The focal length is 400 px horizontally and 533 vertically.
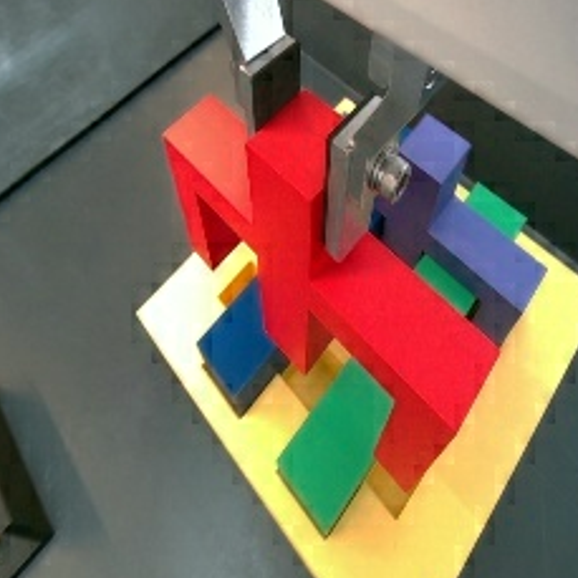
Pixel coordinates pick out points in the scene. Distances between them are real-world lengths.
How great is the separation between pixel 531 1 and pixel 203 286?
0.251 meters

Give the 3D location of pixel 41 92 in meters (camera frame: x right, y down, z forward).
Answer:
(-0.262, -0.157, 0.409)

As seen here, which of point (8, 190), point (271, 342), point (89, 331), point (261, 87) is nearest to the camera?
point (261, 87)

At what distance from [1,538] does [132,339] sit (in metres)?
0.133

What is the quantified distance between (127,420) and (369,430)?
0.637ft

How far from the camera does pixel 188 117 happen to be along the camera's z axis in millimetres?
193

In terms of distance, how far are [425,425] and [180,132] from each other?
0.147 metres

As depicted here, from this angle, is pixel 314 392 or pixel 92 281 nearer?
pixel 314 392

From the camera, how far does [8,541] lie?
269 millimetres

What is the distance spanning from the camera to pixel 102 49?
0.432 meters

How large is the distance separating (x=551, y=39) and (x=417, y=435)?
0.119m

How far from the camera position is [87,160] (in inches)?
16.41

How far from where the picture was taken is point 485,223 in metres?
0.241

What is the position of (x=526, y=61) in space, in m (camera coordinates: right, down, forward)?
(0.037, -0.027, 0.061)

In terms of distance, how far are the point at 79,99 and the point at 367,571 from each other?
438 millimetres

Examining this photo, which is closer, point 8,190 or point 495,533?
point 495,533

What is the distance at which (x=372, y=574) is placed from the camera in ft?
0.689

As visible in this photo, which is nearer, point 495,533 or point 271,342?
point 271,342

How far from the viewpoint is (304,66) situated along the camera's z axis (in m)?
0.452

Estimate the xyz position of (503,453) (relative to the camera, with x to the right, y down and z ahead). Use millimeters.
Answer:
(125, 72, 230)

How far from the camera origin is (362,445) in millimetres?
210

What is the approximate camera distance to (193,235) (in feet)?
0.782

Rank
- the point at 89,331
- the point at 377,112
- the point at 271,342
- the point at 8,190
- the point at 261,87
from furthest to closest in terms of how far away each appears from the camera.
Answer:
the point at 8,190, the point at 89,331, the point at 271,342, the point at 261,87, the point at 377,112
